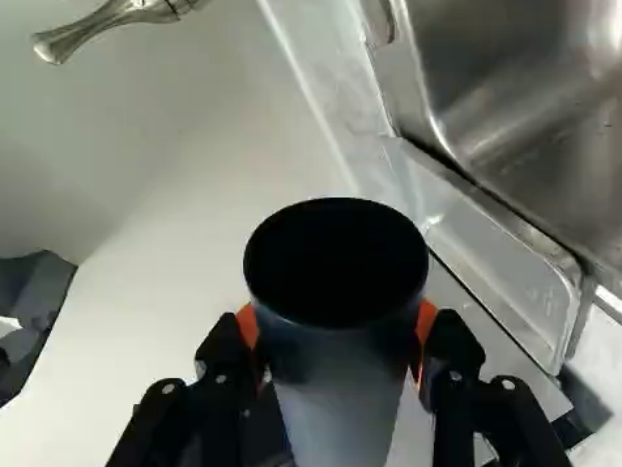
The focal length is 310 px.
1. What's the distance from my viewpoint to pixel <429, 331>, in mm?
around 140 mm
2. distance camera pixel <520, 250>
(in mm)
around 315 mm
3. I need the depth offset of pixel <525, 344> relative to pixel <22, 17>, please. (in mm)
around 51 mm
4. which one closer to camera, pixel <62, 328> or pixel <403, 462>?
pixel <403, 462>
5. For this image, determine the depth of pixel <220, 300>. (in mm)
around 627 mm
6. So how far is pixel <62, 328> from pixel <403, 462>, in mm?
around 582 mm
